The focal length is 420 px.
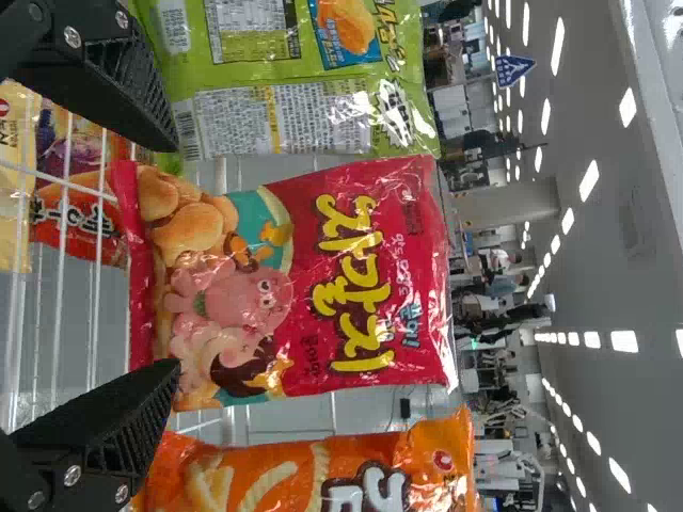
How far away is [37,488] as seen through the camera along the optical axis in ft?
0.243

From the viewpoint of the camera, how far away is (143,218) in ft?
0.917

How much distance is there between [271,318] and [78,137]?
0.305 metres

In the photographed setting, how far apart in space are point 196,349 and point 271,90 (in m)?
0.191

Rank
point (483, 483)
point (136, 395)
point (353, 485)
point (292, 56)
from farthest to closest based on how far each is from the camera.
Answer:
point (483, 483), point (292, 56), point (353, 485), point (136, 395)

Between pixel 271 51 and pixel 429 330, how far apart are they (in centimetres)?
23.3

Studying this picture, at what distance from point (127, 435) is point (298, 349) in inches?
7.11

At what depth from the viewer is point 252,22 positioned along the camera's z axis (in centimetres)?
30.5

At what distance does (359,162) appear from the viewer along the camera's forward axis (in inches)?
12.54

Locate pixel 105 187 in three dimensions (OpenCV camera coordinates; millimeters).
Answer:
(-240, -66, 416)

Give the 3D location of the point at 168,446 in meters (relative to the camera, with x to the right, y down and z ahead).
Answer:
(-0.117, 0.128, 0.275)

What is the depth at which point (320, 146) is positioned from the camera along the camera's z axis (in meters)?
0.327

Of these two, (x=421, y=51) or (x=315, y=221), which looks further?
(x=421, y=51)

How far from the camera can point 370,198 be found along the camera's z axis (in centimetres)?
30.4

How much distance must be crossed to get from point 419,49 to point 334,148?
118 millimetres

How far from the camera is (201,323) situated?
0.859ft

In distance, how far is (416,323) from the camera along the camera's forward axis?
291 millimetres

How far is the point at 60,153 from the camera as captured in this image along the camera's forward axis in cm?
40.5

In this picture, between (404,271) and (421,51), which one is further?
(421,51)

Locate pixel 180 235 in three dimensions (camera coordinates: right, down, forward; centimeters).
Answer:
(-10.6, -1.2, 27.0)

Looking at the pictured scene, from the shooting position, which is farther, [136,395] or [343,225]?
[343,225]

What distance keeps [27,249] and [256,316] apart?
27.3 cm

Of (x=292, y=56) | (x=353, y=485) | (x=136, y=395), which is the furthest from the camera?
(x=292, y=56)
